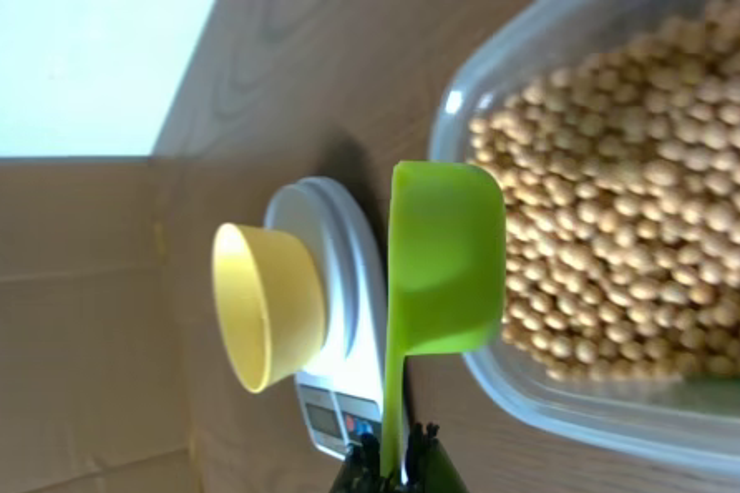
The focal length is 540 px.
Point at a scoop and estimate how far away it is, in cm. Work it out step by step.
Pixel: (440, 258)
Edge pixels: (389, 318), (500, 321)
Size in pixels = sqrt((500 - 389)**2 + (321 - 318)**2) = 111 px
Physical size ~ 2.3 cm
Distance from the camera = focal length * physical size / size in pixels = 540 * 2.3 / 111 = 11.2 cm
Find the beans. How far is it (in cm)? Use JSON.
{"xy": [702, 216], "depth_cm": 13.6}
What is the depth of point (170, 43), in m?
0.673
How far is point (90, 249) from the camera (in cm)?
100.9
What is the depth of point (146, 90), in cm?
78.7
